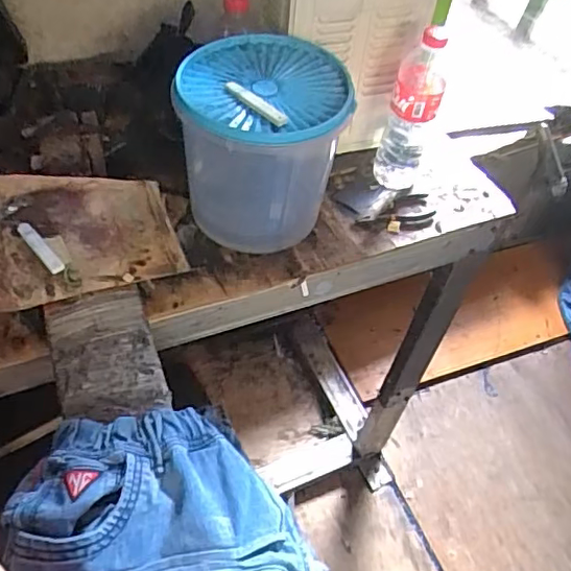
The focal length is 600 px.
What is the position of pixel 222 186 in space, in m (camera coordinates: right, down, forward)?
(-0.076, -0.121, 0.731)

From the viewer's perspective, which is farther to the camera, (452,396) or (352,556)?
(452,396)

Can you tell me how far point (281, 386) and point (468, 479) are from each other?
1.667 feet

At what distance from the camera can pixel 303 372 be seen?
1.532 m

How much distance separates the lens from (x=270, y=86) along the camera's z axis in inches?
25.36

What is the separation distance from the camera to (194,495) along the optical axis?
0.491 metres

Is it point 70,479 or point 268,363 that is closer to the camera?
point 70,479

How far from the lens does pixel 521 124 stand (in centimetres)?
167.0

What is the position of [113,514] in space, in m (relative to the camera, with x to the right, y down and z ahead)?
(-0.132, 0.175, 0.462)

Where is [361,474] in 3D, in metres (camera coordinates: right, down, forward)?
(0.181, 0.450, 1.436)

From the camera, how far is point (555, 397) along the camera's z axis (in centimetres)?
168.3

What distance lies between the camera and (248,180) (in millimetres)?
740

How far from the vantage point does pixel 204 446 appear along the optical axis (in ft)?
1.747

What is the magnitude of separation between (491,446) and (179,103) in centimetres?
128.0

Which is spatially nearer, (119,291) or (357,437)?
(119,291)

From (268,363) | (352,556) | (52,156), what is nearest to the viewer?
(52,156)

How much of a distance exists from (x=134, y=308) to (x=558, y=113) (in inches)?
62.97

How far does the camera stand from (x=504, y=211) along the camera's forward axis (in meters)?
0.851

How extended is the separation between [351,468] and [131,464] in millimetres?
1021

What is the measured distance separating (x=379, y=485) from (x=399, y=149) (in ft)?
2.953

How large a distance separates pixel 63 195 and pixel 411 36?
0.480 metres

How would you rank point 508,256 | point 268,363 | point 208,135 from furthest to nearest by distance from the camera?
1. point 508,256
2. point 268,363
3. point 208,135

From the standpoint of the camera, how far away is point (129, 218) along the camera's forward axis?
2.235 feet
